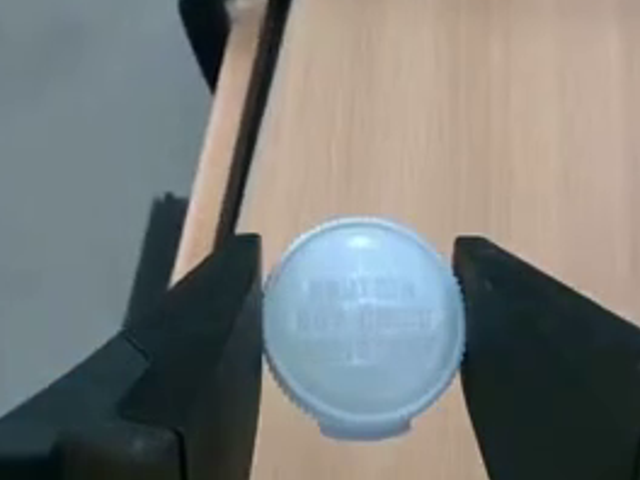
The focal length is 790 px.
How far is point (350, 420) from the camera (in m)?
0.093
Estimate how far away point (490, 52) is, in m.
0.237
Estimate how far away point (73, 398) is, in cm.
6.3
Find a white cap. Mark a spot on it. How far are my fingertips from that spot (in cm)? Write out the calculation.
Where the fingertips would meet: pixel (361, 270), depth ≈ 11.0 cm
White cap: pixel (364, 306), depth ≈ 9.7 cm
Forward = object depth − fingertip depth = 9.7 − 11.0 = -1.3 cm
Right of the fingertips ≈ -0.1 cm
Down from the fingertips ≈ 0.2 cm
Total distance = √(forward² + right² + down²) = √((-1.3)² + (-0.1)² + 0.2²) = 1.3 cm
